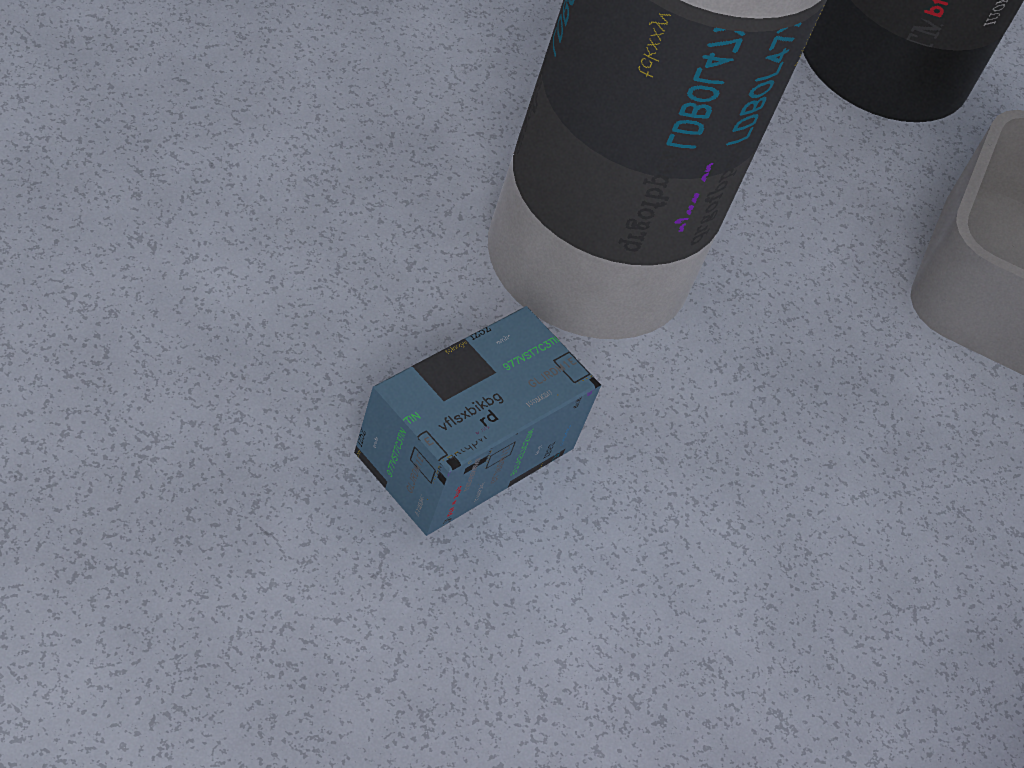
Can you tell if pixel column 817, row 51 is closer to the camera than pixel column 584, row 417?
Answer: No
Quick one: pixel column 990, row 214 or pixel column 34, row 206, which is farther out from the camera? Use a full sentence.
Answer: Of the two, pixel column 34, row 206 and pixel column 990, row 214, the farther is pixel column 990, row 214.
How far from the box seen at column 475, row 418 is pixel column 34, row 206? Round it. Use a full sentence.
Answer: The actual distance between pixel column 34, row 206 and the box seen at column 475, row 418 is close to 18 cm.
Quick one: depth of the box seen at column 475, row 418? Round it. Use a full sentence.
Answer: The image puts the box seen at column 475, row 418 at a depth of 57 cm.
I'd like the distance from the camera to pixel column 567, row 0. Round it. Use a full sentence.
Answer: Pixel column 567, row 0 sits 58 cm from the camera.
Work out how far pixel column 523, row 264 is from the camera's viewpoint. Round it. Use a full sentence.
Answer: The estimated depth of pixel column 523, row 264 from the camera is 64 cm.
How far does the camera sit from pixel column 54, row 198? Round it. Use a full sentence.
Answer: Pixel column 54, row 198 is at a depth of 64 cm.
